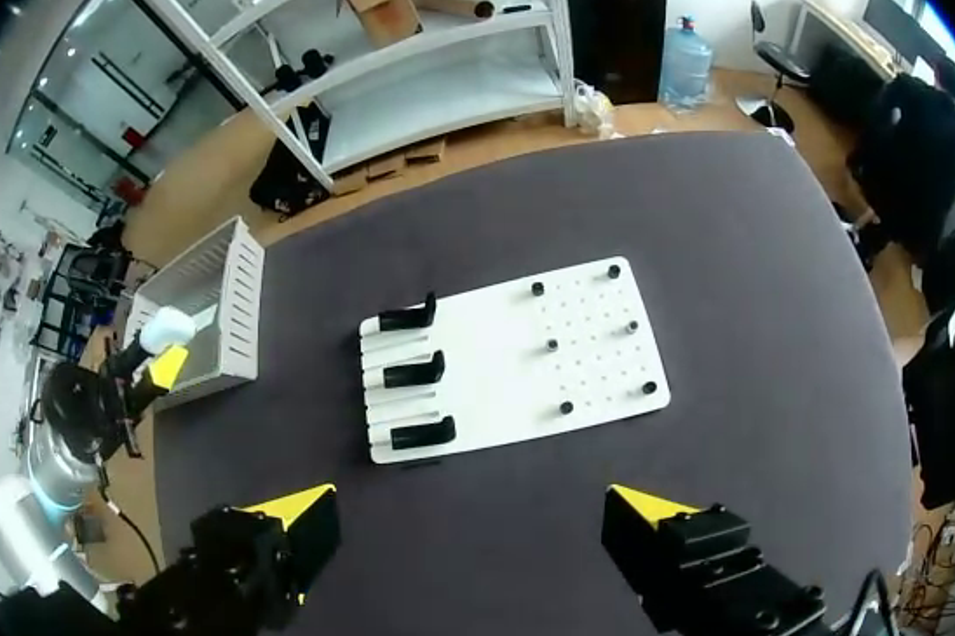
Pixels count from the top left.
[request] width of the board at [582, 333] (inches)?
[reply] roughly 6.2in
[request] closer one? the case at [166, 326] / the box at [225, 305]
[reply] The case sits closer.
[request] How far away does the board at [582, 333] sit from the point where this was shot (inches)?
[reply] I'd estimate 13.5in.
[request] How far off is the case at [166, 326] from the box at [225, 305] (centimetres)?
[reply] Around 17.6cm, point to point.
